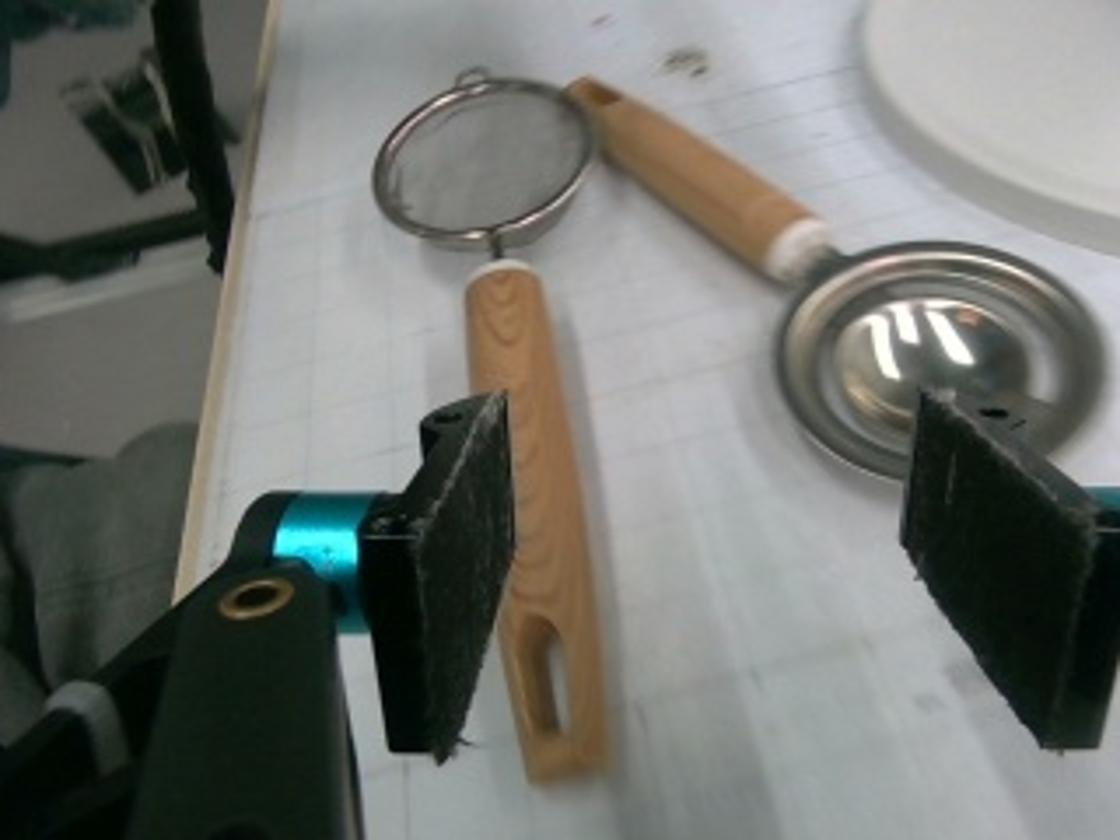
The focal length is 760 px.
Prompt: Which way would a fan aimed from the wooden handle at (547, 614) at the ladle handle at (743, 211) push the air, left or right as seen by the camera?
Response: Right

Prompt: Looking from the camera, where would a wedge on the wooden handle at (547, 614) stop it from drifting sideways into the ladle handle at (743, 211), right or left?
Response: Right

